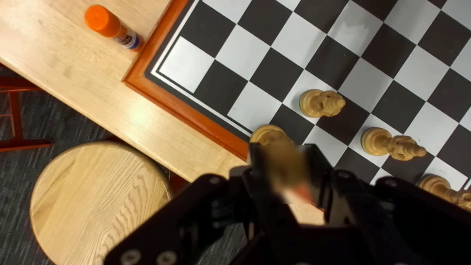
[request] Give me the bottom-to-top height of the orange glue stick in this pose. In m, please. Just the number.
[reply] 0.078
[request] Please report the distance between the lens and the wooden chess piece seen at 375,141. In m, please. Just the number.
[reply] 0.256
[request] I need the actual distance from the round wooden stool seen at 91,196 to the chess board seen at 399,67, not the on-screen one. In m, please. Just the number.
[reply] 0.634
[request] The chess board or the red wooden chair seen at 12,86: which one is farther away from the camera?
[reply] red wooden chair
